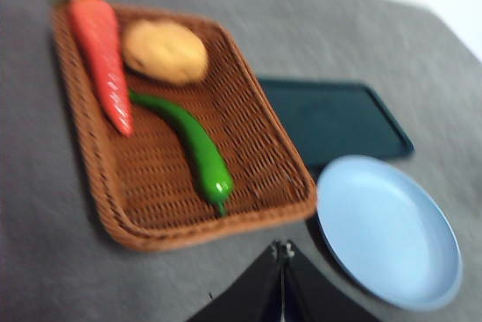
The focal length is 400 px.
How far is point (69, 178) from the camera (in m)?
0.348
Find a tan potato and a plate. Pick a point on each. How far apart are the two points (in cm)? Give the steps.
Tan potato: pixel (165, 49), depth ~ 41.4 cm
Plate: pixel (388, 229), depth ~ 49.0 cm
Difference in the image plane ~ 32.0 cm
Depth difference = 49.0 - 41.4 = 7.6 cm
Total distance = sqrt(difference in the image plane**2 + depth difference**2) = sqrt(32.0**2 + 7.6**2) = 32.9 cm
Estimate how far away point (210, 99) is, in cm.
47.7
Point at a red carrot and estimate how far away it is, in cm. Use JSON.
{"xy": [101, 46], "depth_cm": 37.3}
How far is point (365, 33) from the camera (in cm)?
82.1
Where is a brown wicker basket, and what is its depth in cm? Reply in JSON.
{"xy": [258, 146], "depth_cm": 43.1}
